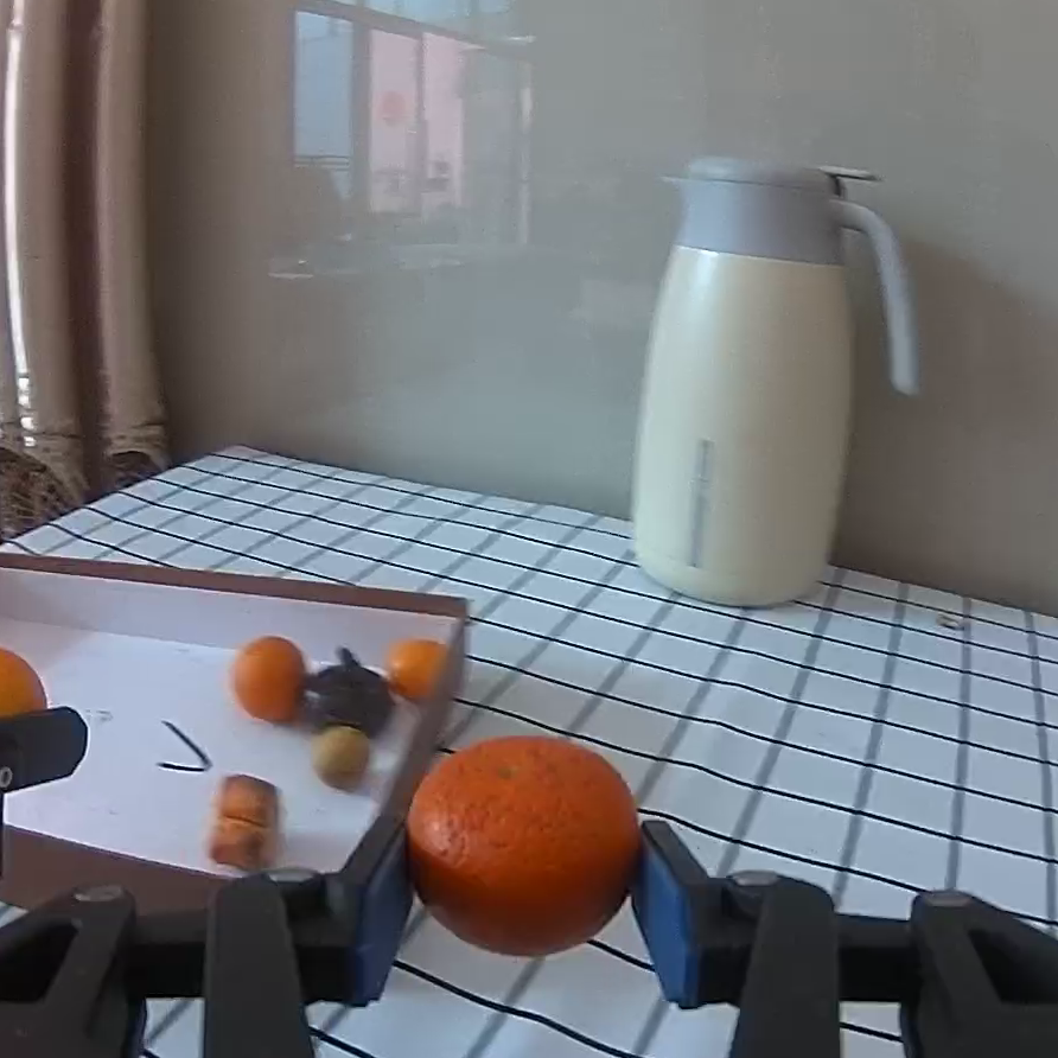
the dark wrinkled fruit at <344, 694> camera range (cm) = 40
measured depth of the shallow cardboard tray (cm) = 48
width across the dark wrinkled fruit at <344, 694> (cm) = 4
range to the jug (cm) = 48
